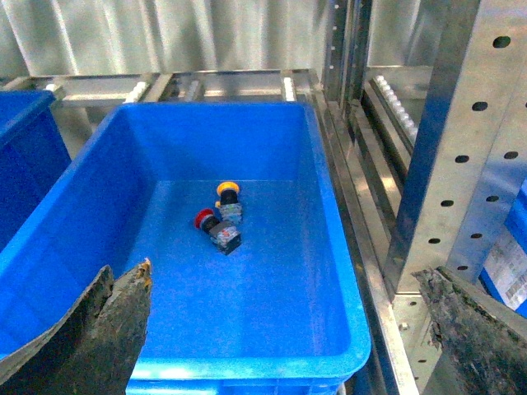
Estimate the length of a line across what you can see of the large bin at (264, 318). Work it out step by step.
Physical span ~ 33.2 cm
Opposite edges: (5, 248), (347, 248)
Span in the image = 347 - 5 = 342 px
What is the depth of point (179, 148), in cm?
62.2
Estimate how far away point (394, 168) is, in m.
0.72
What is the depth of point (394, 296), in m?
0.41
